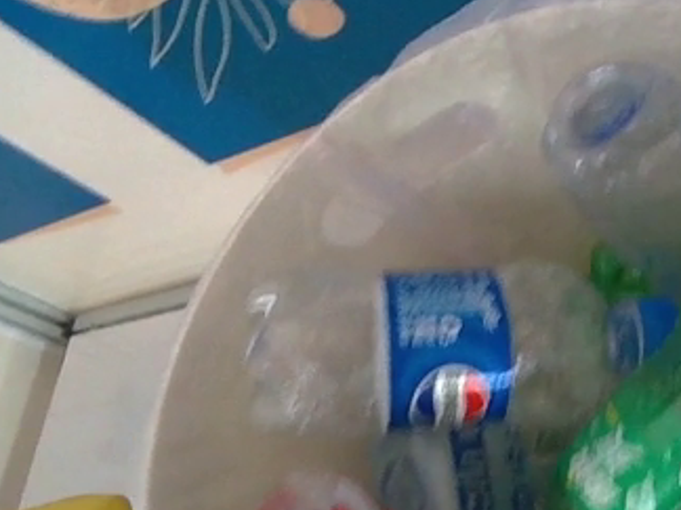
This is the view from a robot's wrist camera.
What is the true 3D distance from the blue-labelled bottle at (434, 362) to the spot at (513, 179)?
4.5 in
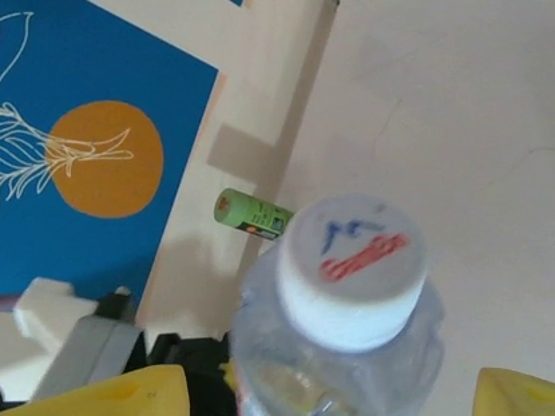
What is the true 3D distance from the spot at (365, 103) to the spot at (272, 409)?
24.2 in
